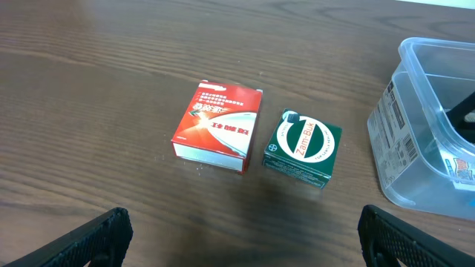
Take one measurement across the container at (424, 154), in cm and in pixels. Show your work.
Physical size: about 15.1 cm
Edge pixels: (421, 38), (421, 210)
Apparent size = 210 - 38 = 172 px
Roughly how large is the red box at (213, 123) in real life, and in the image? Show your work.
Physical size: about 6.9 cm
Edge pixels: (184, 116), (252, 132)
Apparent size = sqrt((252 - 184)^2 + (132 - 116)^2) = 70 px
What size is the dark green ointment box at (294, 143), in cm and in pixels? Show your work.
Physical size: about 6.1 cm
Edge pixels: (272, 134), (335, 160)
Apparent size = sqrt((335 - 272)^2 + (160 - 134)^2) = 68 px
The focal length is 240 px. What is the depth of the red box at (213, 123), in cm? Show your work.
Distance = focal length * physical size / apparent size = 240 * 6.9 / 70 = 23.7 cm
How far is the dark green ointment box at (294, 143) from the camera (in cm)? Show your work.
Distance = focal length * physical size / apparent size = 240 * 6.1 / 68 = 21.5 cm
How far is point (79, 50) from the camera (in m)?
0.342
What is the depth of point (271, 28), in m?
0.404
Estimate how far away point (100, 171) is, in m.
0.230
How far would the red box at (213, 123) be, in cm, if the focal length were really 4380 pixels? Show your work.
Distance = focal length * physical size / apparent size = 4380 * 6.9 / 70 = 431.7 cm
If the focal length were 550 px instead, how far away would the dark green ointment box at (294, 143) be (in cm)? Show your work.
Distance = focal length * physical size / apparent size = 550 * 6.1 / 68 = 49.3 cm
